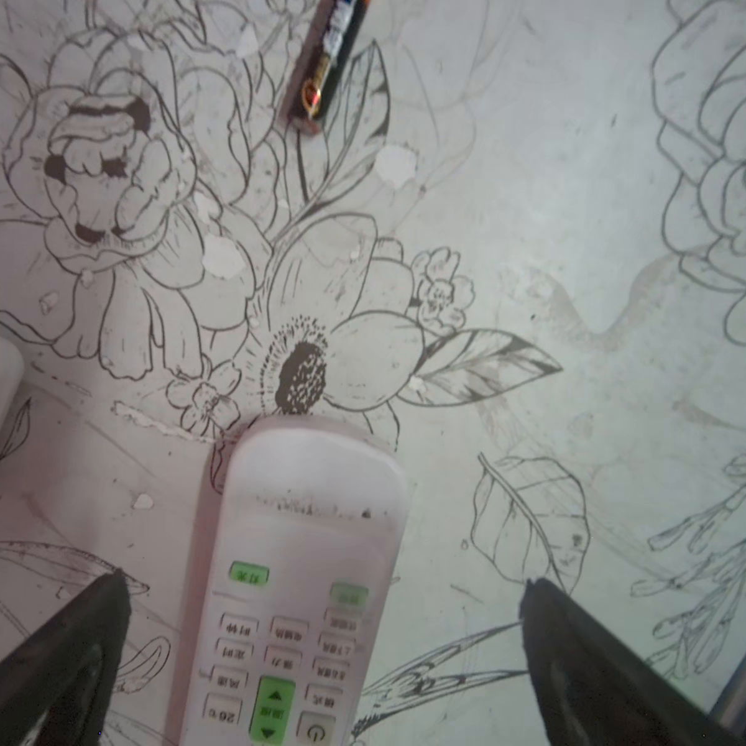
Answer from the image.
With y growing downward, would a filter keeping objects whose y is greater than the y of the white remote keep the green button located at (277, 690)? yes
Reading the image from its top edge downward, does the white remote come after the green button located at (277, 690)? no
